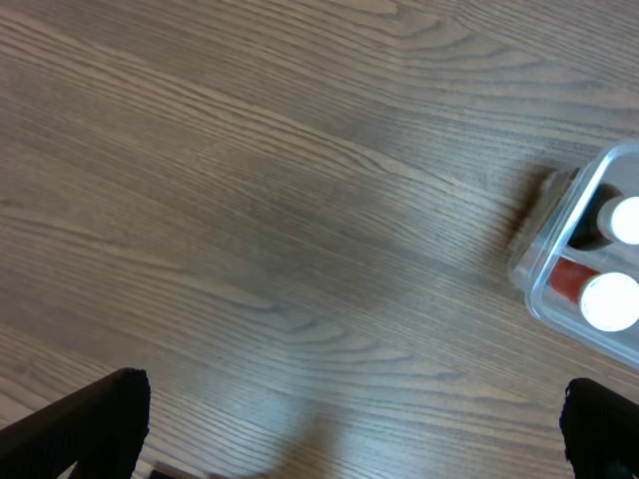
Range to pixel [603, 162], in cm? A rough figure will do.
26 cm.
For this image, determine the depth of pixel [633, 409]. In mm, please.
71 mm.
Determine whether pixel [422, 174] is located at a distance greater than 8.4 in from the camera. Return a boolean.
True
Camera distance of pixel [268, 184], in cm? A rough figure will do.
39 cm.
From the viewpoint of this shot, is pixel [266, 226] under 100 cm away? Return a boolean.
True
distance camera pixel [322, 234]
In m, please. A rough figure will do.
0.39 m.
